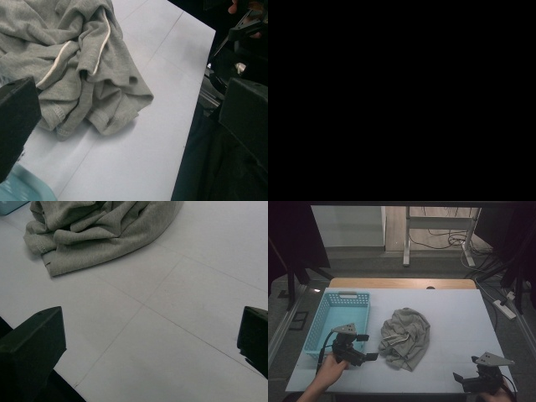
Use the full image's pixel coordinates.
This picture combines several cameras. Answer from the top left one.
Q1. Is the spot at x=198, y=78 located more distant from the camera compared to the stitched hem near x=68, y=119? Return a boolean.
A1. True

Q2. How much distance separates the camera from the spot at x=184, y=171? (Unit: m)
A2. 0.250 m

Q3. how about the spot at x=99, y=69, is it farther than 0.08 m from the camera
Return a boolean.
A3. True

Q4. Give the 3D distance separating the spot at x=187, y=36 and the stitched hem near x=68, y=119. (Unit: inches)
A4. 14.7 in

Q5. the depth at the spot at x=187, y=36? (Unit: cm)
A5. 44.8 cm

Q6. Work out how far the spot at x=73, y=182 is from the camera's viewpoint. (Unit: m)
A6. 0.175 m

